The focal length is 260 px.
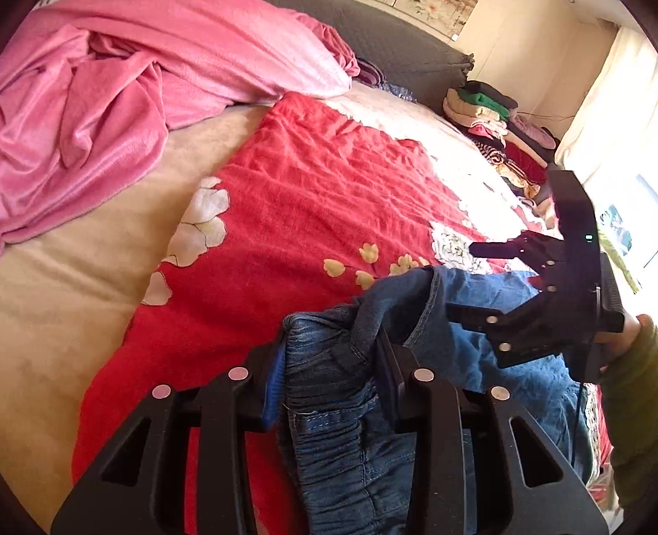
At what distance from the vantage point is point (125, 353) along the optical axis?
10.9 centimetres

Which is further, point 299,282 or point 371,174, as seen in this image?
point 371,174

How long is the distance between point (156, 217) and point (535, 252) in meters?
0.348

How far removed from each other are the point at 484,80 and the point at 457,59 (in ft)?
1.476

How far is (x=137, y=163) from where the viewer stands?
202 millimetres

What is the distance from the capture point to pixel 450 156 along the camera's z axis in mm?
659

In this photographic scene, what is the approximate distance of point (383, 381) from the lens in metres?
0.085

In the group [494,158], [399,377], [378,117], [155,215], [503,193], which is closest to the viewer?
[399,377]

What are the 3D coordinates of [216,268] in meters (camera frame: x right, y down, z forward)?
(-0.076, 0.001, 0.164)

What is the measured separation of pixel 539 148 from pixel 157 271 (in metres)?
2.257

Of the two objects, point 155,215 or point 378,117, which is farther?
point 378,117

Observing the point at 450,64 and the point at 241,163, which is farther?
the point at 450,64

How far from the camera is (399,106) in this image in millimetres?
1053

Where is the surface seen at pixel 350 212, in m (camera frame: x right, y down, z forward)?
(0.020, -0.052, 0.242)

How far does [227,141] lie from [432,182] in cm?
35.7

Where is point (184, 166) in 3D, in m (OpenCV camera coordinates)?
(-0.171, -0.119, 0.258)

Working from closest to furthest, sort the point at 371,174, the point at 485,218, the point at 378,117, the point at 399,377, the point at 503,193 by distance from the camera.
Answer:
the point at 399,377
the point at 371,174
the point at 485,218
the point at 503,193
the point at 378,117

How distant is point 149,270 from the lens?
16.3 cm

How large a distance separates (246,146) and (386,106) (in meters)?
0.878

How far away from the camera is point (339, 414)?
0.373ft

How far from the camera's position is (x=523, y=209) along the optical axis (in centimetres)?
59.2

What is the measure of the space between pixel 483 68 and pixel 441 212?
2312 mm

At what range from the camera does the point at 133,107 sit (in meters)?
0.190
